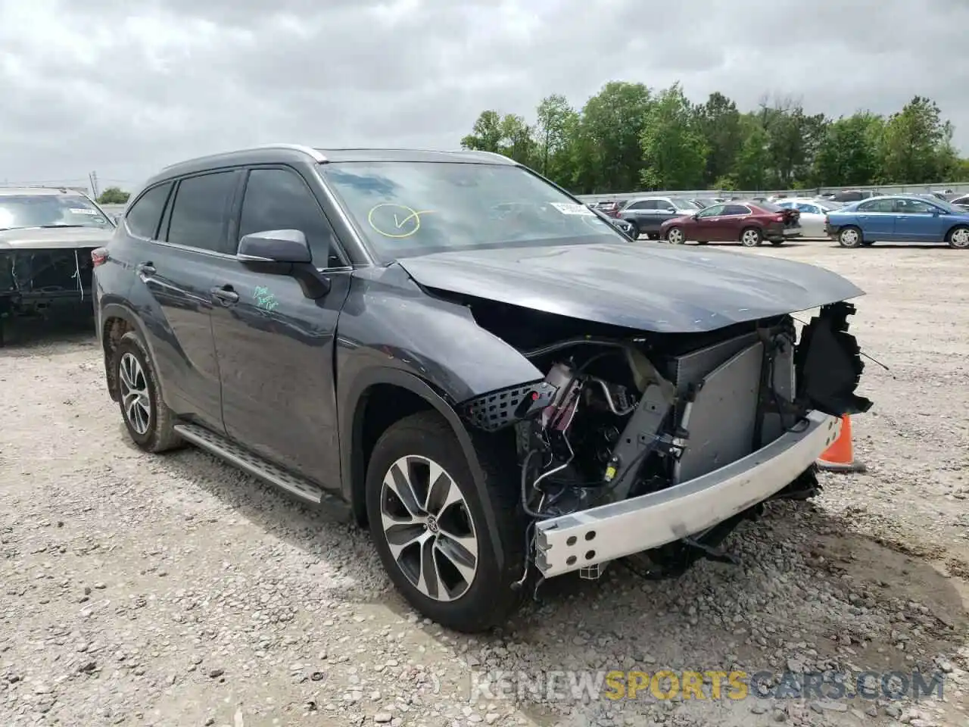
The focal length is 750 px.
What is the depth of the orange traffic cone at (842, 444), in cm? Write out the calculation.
Endpoints: (846, 415), (846, 473)
Physical size ~ 34.3 cm
Size in pixels = 473 - 415 = 58 px
Distance = focal length * physical size / size in pixels = 750 * 34.3 / 58 = 443.5 cm
